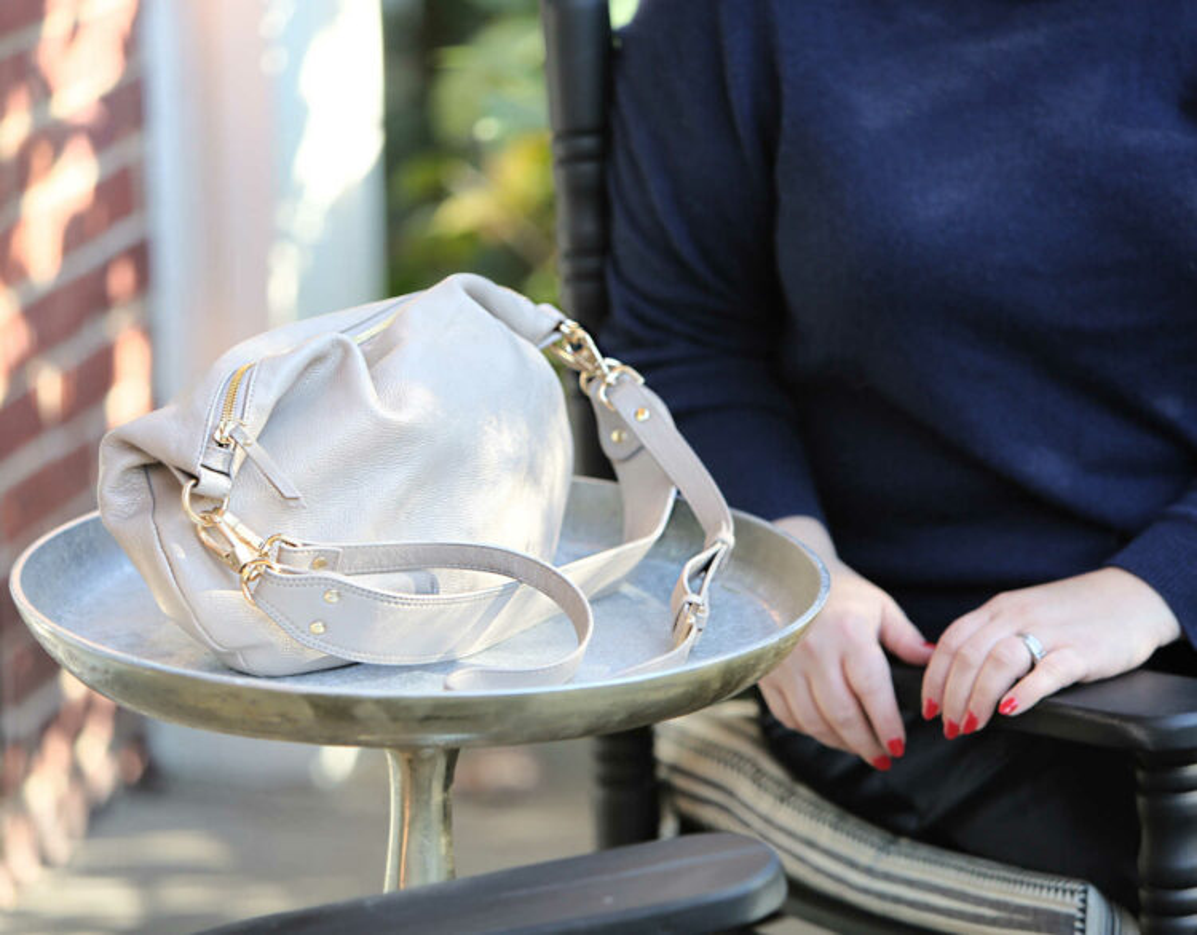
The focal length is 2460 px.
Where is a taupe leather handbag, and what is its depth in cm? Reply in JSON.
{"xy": [396, 490], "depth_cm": 133.0}
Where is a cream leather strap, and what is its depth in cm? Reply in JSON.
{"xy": [509, 603], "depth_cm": 135.4}
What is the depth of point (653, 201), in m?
1.889
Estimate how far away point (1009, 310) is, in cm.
175.9
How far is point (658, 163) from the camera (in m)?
1.891
